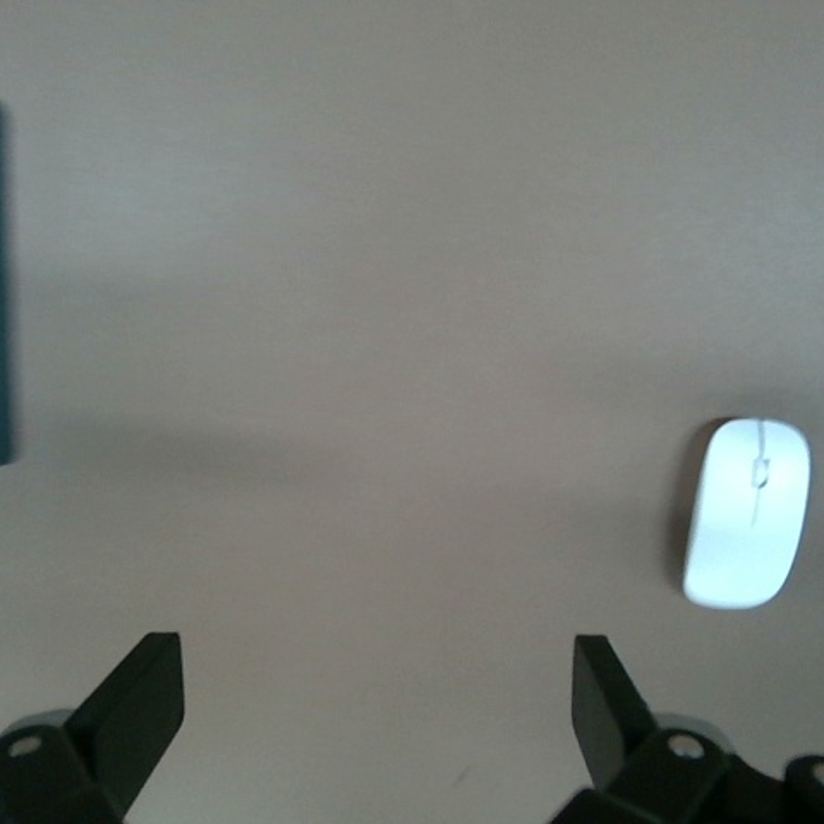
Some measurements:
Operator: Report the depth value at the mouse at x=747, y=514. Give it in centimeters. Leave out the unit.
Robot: 35.8
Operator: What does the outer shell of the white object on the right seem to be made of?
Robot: It seems to be made of smooth plastic.
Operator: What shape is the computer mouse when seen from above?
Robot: Elongated with rounded corners
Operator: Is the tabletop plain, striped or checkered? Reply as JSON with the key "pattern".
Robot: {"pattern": "plain"}
